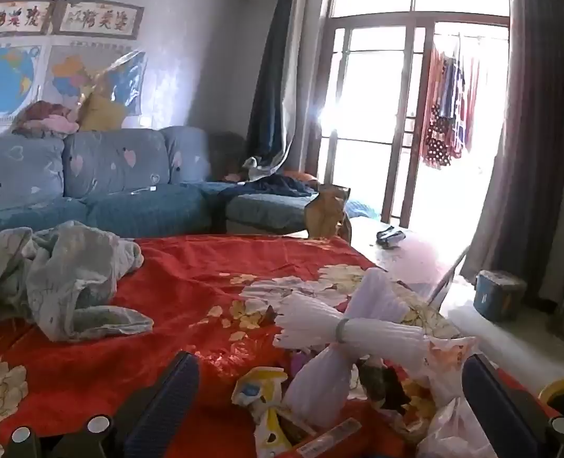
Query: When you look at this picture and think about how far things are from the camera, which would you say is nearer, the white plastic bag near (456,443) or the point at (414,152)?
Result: white plastic bag near (456,443)
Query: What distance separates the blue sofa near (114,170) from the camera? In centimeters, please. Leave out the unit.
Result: 231.7
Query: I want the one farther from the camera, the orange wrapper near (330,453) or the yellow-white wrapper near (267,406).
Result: yellow-white wrapper
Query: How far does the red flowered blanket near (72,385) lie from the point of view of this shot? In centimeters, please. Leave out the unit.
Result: 25.1
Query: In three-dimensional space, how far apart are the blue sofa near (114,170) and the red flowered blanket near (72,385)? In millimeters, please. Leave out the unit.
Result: 2439
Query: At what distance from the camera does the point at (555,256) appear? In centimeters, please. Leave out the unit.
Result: 152.2
